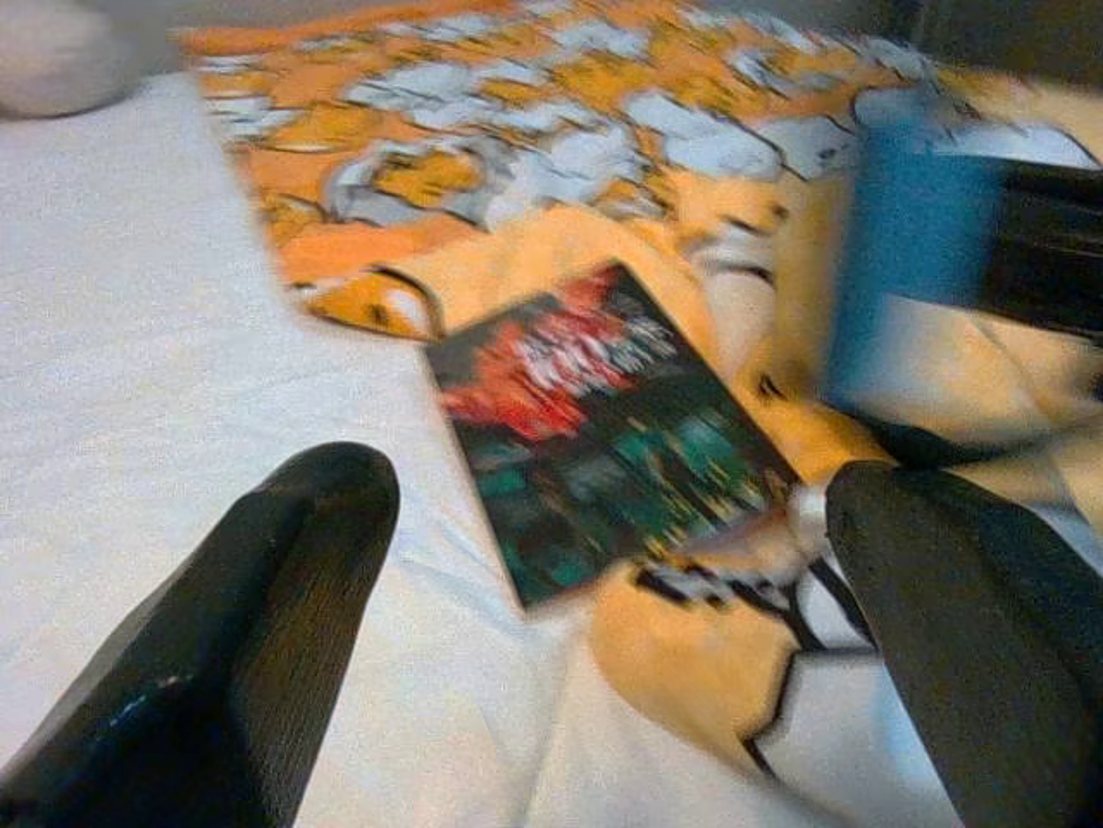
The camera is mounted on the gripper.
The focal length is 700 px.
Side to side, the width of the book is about one hundred thirty-seven millimetres.
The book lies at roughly three hundred fifty-six millimetres from the camera.
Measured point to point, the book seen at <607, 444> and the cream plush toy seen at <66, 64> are nine hundred thirteen millimetres apart.
